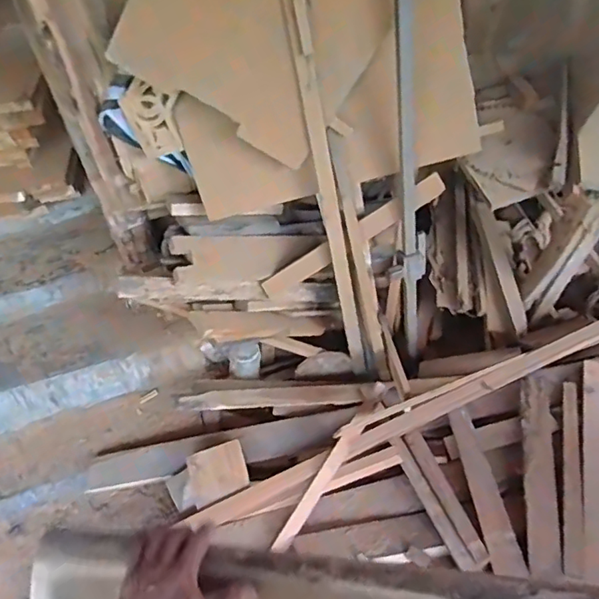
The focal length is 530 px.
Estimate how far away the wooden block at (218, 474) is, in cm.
146.4
